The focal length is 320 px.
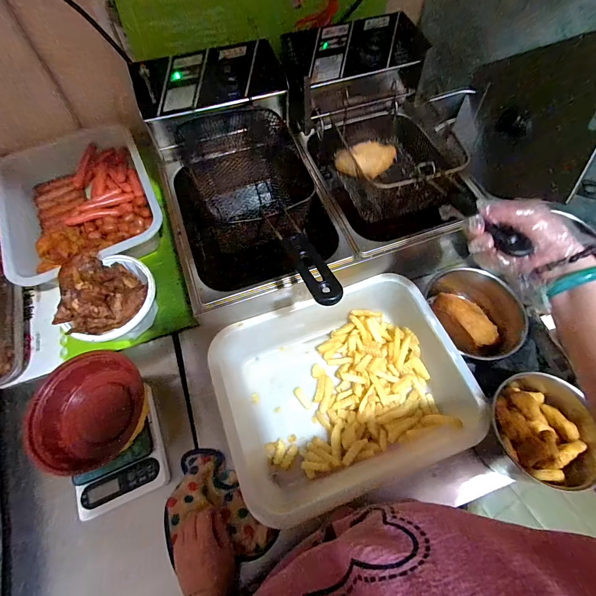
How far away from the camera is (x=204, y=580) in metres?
0.429

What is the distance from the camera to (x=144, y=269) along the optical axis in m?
0.577

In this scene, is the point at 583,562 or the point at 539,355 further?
the point at 539,355

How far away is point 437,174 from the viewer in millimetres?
481

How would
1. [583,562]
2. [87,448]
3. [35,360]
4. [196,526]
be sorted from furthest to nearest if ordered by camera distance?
[35,360]
[87,448]
[196,526]
[583,562]

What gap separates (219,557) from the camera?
1.461 feet

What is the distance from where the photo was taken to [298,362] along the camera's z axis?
0.587 meters

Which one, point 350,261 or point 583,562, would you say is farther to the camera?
point 350,261

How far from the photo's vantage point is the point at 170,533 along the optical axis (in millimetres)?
477

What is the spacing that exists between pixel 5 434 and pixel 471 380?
760 millimetres

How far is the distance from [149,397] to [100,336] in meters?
0.132

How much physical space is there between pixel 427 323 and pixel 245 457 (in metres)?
0.358

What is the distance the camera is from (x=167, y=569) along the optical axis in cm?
47.8

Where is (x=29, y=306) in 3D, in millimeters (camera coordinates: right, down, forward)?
(-535, 17, 630)

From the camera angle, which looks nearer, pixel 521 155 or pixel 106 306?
pixel 106 306

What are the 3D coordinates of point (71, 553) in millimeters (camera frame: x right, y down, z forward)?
(-345, 389, 481)

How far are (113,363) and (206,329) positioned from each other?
6.77 inches

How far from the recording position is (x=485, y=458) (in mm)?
514

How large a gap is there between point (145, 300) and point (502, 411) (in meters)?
0.622

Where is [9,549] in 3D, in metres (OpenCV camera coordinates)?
(-0.431, 0.376, 0.472)

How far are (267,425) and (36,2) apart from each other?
90.3 cm

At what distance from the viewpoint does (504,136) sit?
635 mm

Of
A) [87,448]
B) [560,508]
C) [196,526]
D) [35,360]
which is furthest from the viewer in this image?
[560,508]
